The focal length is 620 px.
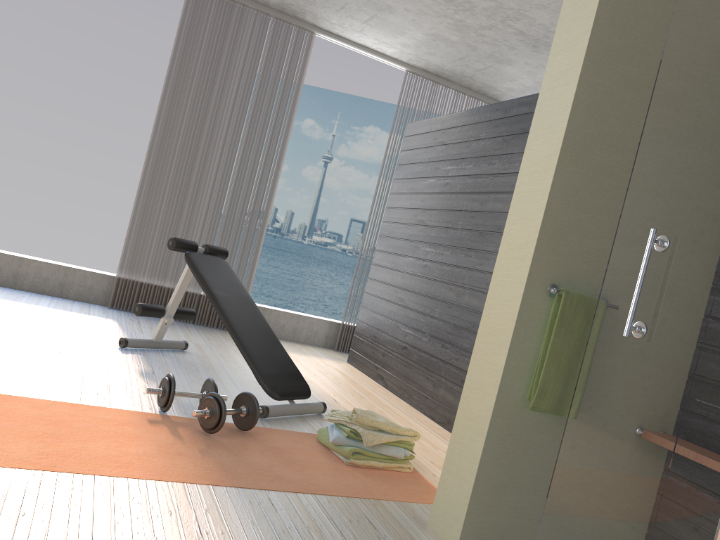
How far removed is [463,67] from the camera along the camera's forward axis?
5504mm

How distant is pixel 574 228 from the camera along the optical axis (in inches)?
85.5

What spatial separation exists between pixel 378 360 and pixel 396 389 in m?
0.41

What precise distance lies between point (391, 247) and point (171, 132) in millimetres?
2050

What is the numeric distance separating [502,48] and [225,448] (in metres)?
3.77

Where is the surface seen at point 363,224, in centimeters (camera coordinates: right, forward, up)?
(18, 3485, 253)

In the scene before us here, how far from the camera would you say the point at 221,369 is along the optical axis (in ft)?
13.0

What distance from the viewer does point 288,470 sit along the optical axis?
250cm

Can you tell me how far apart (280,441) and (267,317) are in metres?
2.92

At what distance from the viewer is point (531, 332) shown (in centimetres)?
215

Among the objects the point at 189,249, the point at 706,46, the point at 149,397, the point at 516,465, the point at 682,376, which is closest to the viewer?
the point at 682,376

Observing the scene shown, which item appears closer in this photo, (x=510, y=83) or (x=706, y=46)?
(x=706, y=46)

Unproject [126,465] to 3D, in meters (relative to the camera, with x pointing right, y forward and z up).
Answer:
(-0.80, 2.15, -0.68)

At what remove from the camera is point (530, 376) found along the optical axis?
2.17 meters

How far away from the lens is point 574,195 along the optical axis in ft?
7.07

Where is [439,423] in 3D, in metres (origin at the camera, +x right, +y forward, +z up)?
(0.51, 3.95, -0.97)

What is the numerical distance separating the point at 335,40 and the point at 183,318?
292 centimetres

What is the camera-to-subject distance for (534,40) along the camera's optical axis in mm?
4571

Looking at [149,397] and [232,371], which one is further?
[232,371]

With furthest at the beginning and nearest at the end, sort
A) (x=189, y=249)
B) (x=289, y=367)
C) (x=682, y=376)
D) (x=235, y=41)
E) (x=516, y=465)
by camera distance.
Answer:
(x=235, y=41) > (x=189, y=249) > (x=289, y=367) > (x=516, y=465) > (x=682, y=376)

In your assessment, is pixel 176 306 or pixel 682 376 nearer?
pixel 682 376

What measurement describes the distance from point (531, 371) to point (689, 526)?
787 millimetres

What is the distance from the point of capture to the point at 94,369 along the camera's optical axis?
10.6 feet
